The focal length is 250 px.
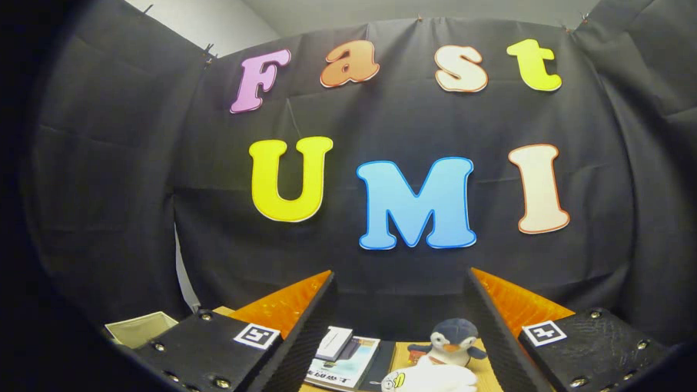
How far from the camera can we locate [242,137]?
35.63 inches

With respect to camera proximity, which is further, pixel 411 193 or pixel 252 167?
pixel 252 167

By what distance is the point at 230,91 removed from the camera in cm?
96.9

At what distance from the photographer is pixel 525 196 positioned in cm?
56.7

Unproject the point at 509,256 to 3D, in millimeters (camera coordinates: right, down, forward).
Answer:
(433, 205, 577)

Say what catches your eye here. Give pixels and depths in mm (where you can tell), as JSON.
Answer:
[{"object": "white plush seal", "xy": [429, 387]}, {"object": "grey penguin toy", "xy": [454, 341], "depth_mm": 368}]

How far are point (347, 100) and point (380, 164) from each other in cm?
27.6

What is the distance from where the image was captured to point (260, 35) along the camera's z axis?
185.5 centimetres

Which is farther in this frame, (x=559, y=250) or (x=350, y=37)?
(x=350, y=37)

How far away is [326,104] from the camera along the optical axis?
2.624 feet

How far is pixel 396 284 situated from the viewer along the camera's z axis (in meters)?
0.698

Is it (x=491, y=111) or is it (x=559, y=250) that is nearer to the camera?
(x=559, y=250)

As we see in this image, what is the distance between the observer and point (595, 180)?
44.9 centimetres

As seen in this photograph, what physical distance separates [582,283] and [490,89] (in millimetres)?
755

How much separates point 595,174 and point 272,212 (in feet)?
3.340

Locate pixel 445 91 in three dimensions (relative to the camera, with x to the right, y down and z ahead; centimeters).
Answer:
(28.4, -36.6, 66.6)

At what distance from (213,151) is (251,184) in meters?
0.289

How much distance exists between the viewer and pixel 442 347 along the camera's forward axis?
1.252 ft
